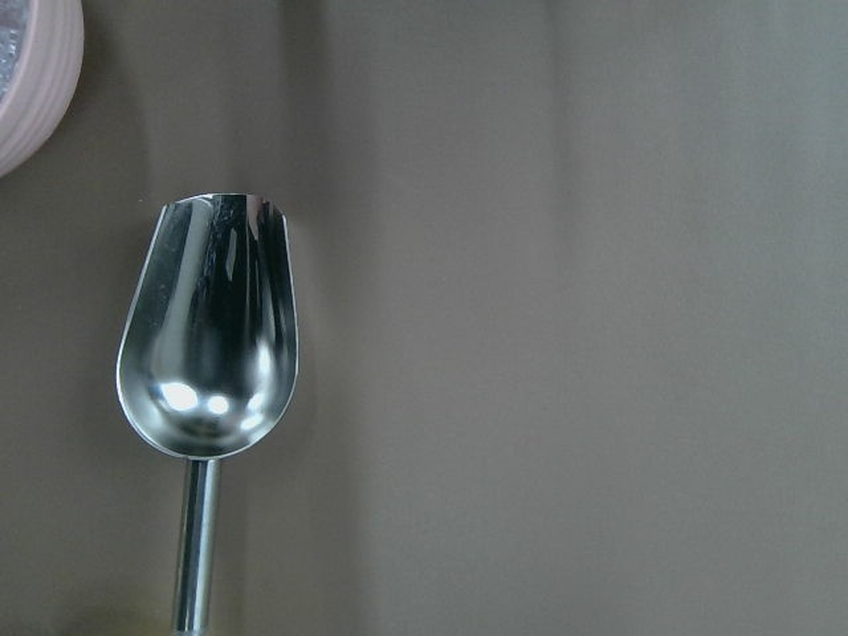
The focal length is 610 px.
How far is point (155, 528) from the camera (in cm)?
38.0
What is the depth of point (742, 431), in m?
0.37
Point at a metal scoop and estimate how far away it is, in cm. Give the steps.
Position in the image: (212, 345)
Edges: (117, 391), (271, 429)
Size in the image = sqrt((271 - 117)^2 + (429 - 391)^2) = 159 px
Real size: about 8.6 cm
Depth = focal length * real size / size in the image = 610 * 8.6 / 159 = 33.0 cm
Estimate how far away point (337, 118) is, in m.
0.36
